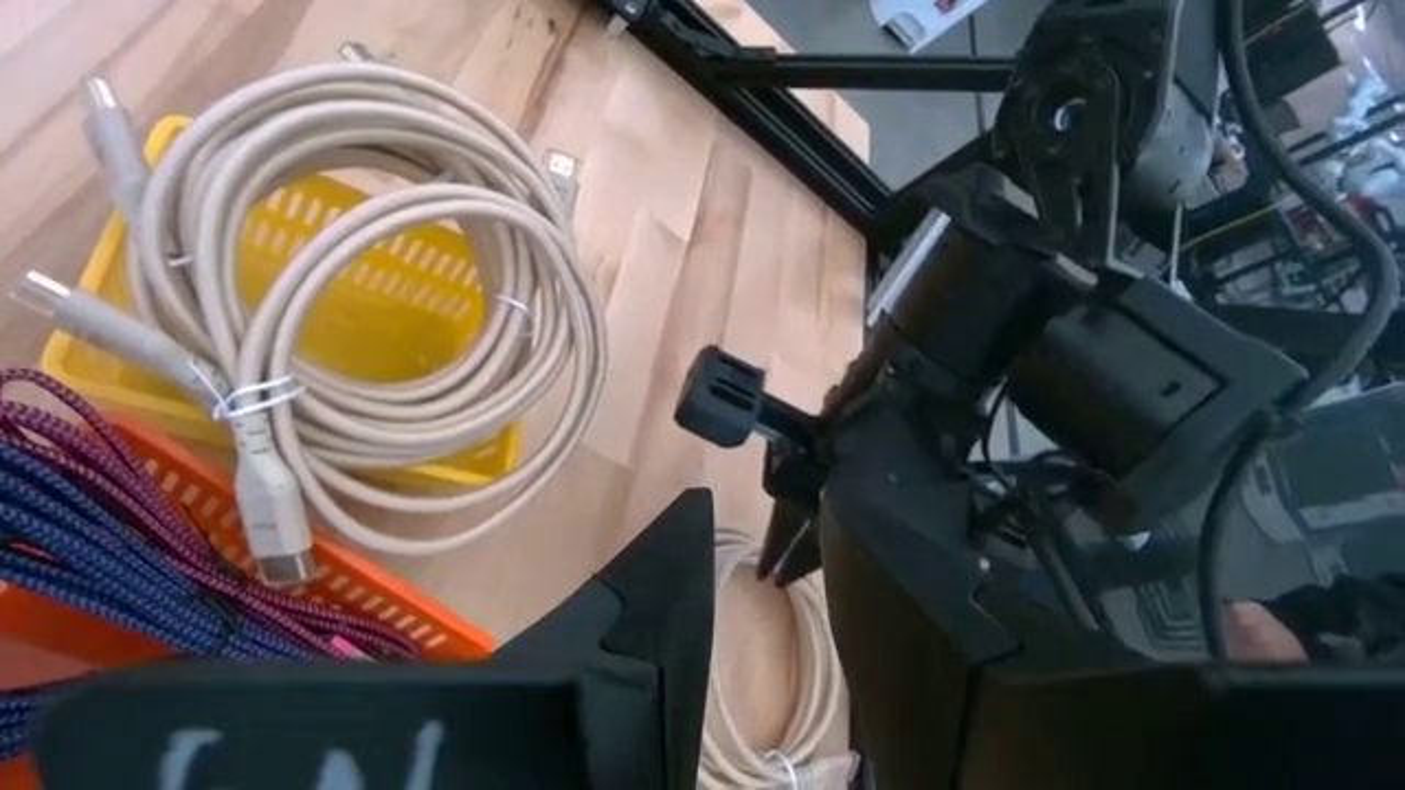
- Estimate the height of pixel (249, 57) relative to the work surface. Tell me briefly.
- Relative to the work surface, the height of pixel (249, 57) is 0.0 cm.
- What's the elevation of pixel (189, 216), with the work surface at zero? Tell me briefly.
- Pixel (189, 216) is 9.8 cm above the work surface.
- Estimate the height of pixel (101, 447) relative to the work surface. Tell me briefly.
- Relative to the work surface, the height of pixel (101, 447) is 6.9 cm.
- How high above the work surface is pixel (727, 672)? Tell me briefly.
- Pixel (727, 672) is 0.0 cm above the work surface.
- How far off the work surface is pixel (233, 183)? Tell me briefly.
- Relative to the work surface, the height of pixel (233, 183) is 10.8 cm.
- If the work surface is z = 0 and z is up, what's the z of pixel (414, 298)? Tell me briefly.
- Pixel (414, 298) is 2.2 cm above the work surface.
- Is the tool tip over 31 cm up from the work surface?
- No
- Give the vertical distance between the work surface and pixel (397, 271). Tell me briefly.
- Relative to the work surface, the height of pixel (397, 271) is 3.3 cm.
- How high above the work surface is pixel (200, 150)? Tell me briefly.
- Relative to the work surface, the height of pixel (200, 150) is 10.3 cm.
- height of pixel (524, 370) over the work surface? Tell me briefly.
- Measured up from the work surface, pixel (524, 370) is at 8.4 cm.
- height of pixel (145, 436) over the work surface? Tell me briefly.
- Pixel (145, 436) is 6.0 cm above the work surface.
